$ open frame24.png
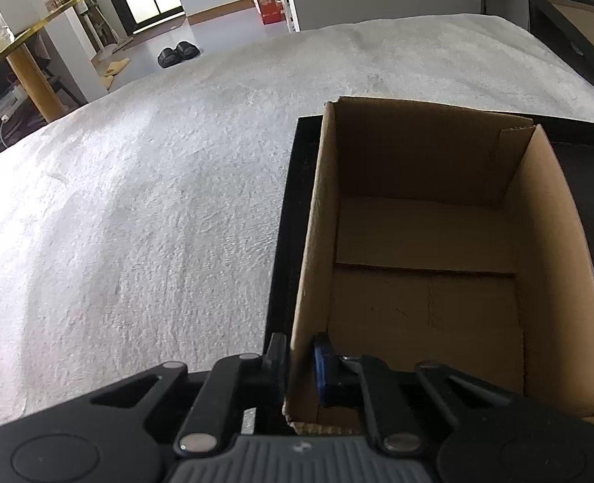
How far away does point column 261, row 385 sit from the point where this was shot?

Around 88 mm.

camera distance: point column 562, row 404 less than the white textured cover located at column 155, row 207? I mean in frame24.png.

Yes.

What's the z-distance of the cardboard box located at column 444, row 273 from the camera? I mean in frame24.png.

Around 204 mm.

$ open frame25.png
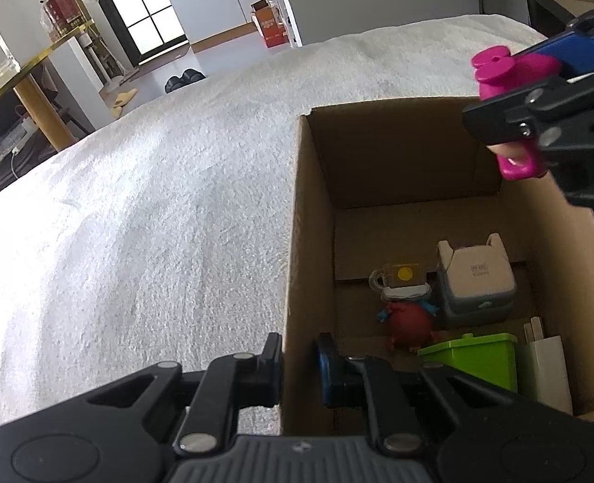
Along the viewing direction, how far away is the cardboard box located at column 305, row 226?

Around 159 mm.

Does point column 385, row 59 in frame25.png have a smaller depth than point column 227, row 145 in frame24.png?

No.

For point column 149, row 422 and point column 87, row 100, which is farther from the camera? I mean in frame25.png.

Point column 87, row 100.

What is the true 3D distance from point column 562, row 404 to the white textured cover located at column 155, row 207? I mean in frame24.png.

Around 348 mm.

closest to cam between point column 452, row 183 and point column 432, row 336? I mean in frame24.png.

Point column 432, row 336.

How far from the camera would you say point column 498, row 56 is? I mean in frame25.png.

Around 93 mm.

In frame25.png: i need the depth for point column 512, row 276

Around 148 mm.

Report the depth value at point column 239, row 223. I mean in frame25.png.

Around 284 mm.

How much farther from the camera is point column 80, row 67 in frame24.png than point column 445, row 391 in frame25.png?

1139 mm.

